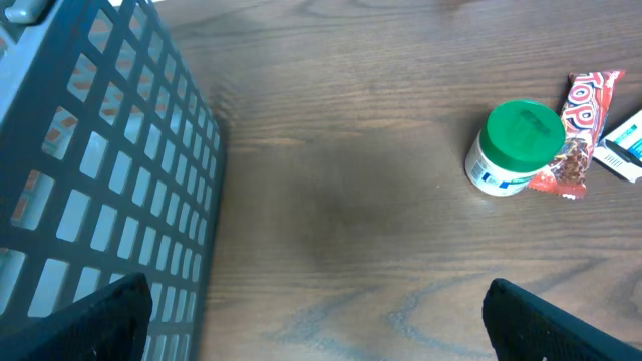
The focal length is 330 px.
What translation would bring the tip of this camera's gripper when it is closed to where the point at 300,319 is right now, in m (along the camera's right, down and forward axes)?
(-0.023, 0.107, 0.235)

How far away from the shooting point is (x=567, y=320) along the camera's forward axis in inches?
2.77

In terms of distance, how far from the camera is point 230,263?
0.364 metres

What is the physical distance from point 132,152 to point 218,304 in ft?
0.653

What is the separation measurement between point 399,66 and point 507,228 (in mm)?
247

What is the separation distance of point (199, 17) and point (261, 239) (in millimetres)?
409

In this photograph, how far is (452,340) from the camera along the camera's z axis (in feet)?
1.001

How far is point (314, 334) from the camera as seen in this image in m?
0.323

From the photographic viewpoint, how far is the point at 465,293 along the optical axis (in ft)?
1.050

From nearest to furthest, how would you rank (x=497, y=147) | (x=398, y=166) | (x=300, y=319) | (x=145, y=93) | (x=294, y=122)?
(x=145, y=93)
(x=497, y=147)
(x=300, y=319)
(x=398, y=166)
(x=294, y=122)

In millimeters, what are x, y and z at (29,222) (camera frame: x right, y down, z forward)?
(-132, 18, 144)

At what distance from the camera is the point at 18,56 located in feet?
0.437

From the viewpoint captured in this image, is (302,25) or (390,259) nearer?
(390,259)

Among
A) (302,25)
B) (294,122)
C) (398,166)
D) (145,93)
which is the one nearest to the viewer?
(145,93)

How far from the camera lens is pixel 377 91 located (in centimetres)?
43.2

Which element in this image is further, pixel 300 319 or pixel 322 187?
pixel 322 187

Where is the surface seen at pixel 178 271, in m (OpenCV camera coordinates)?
(-0.124, 0.076, 0.275)

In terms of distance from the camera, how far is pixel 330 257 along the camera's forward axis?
35.2 centimetres

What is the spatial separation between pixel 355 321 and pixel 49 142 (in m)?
0.282

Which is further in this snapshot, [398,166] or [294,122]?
[294,122]

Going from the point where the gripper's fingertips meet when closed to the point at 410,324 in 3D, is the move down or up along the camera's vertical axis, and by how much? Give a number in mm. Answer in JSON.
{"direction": "down", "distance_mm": 106}

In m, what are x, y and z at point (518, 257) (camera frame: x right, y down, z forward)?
(0.196, 0.077, 0.327)

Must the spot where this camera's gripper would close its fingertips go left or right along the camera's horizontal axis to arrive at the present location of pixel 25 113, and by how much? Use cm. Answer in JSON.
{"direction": "left", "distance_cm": 12.4}

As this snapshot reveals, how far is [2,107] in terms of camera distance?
122 mm

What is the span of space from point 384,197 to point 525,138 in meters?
0.149

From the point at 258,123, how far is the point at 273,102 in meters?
0.038

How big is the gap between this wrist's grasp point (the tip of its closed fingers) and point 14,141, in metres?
0.146
